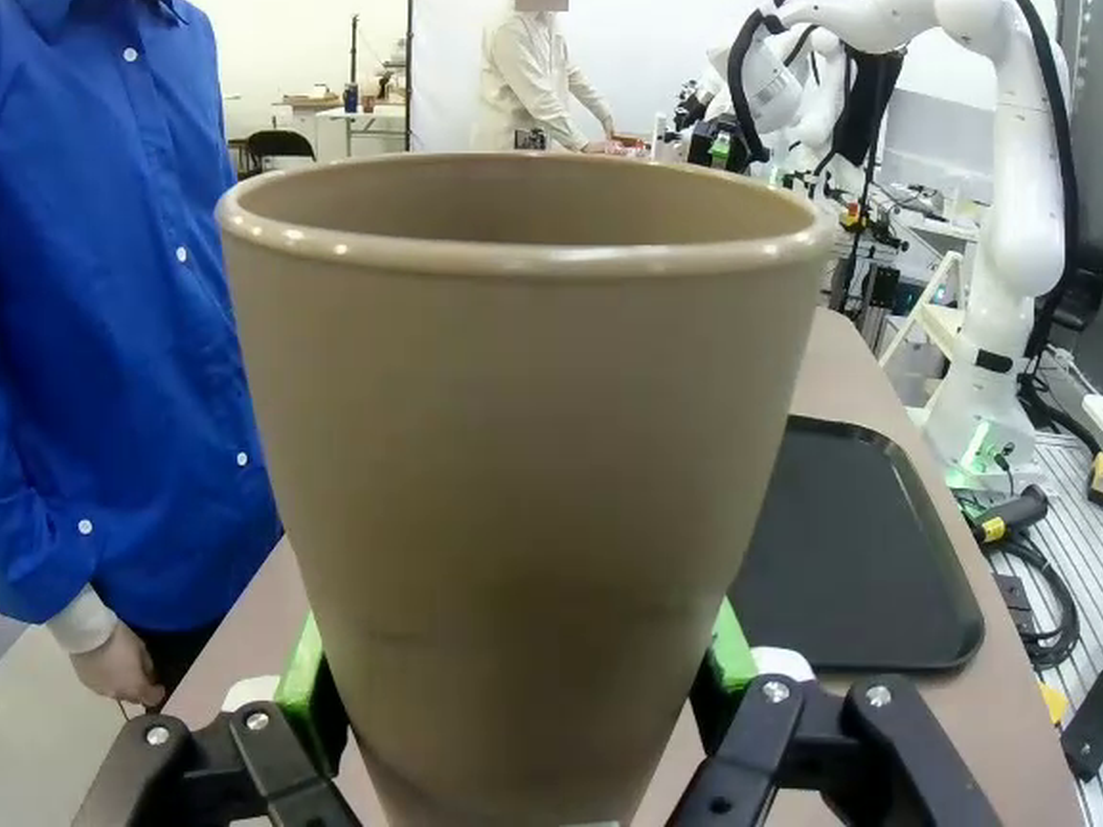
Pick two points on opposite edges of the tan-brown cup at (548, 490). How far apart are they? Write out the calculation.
Real size ≈ 6.1 cm
Edge pixels: (274, 490), (765, 490)
Size in the image = 765 - 274 = 491 px
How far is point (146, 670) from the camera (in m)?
0.594
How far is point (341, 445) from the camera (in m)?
0.069
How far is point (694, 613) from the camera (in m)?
0.087
